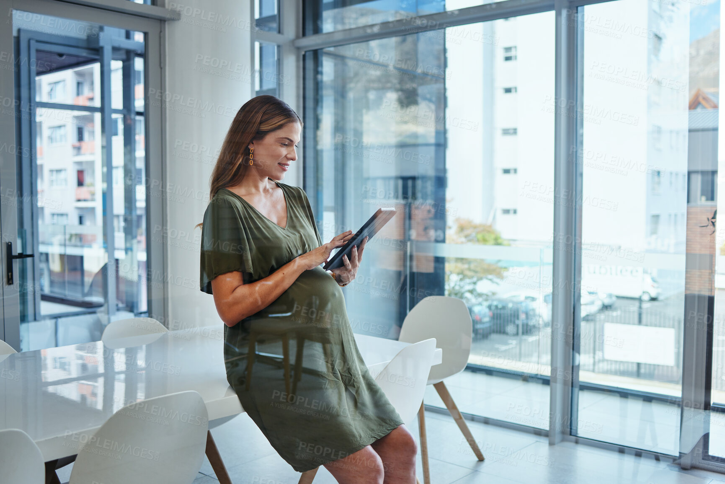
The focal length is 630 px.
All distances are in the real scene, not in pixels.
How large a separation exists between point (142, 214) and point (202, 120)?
678 mm

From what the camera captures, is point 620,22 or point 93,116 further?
point 93,116

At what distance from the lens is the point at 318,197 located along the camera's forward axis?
4332 millimetres

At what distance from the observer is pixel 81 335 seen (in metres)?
3.55

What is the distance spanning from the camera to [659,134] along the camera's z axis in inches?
115

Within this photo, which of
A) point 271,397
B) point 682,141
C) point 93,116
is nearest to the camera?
point 271,397

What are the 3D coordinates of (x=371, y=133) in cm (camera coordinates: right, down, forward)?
(6, -68, 396)

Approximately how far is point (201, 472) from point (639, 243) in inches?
91.2

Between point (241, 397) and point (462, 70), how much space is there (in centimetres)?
240

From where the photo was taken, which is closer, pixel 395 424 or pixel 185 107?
pixel 395 424

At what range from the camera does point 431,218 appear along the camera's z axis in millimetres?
3668

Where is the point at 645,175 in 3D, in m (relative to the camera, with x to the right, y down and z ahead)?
(1.34, -0.31, 2.96)

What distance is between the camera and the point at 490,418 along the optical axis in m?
3.49

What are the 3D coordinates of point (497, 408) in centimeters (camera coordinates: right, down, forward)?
(75, 92, 347)

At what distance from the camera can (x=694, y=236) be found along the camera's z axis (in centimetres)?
282

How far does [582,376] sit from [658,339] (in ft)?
1.39

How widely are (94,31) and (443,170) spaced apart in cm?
214

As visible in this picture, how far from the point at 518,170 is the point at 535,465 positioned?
1.50 meters

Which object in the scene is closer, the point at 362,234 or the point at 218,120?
the point at 362,234

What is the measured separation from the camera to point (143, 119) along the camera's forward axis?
376 centimetres

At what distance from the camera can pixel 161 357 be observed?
2.31 m

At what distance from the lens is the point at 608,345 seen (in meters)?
3.11

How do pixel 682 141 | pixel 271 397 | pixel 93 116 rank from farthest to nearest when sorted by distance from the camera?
pixel 93 116 → pixel 682 141 → pixel 271 397
